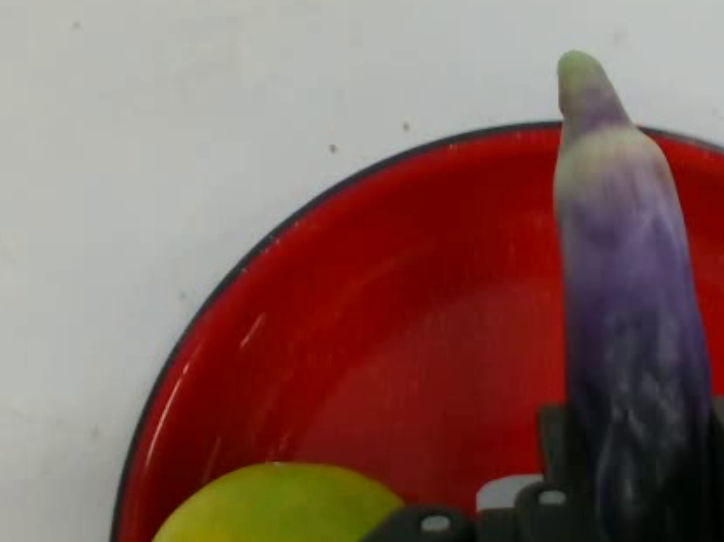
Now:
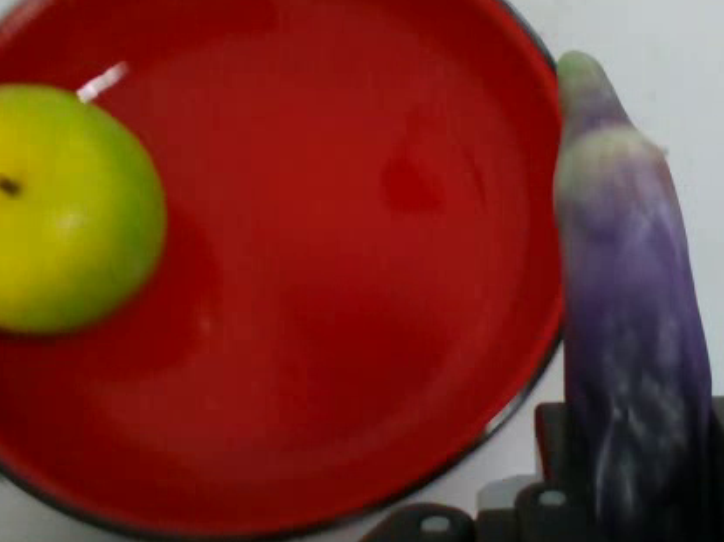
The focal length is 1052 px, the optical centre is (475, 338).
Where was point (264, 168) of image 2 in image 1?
[506, 474]
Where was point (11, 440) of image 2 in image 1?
out of view
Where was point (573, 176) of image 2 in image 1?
moved
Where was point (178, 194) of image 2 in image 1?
hidden
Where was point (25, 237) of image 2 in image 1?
out of view
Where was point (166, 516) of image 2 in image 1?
out of view
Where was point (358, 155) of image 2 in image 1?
hidden
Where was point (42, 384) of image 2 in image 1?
out of view
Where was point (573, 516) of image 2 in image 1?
on the gripper
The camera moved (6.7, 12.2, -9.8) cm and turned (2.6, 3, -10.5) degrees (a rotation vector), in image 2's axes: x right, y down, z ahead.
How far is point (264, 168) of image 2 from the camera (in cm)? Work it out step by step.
Same point in image 1: (506, 474)
Lens distortion: small
With the camera's turn undone = (506, 474) rotated by (-2.6, -3, 10.5) degrees = (421, 521)
Parallax in y = 521 - 168 = 353 px
Pixels from centre = 521 - 338 = 183 px
Depth = (focal length × move down - pixels from centre × move ahead) / parallax = (1052 × 12.2 - 183 × (-9.8)) / 353 = (12834.4 - (-1793.4)) / 353 = 14627.8 / 353 = 41.4 cm
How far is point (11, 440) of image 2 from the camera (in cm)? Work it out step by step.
Same point in image 1: out of view, so can't triangulate
Depth by eye ≈ 35.2 cm
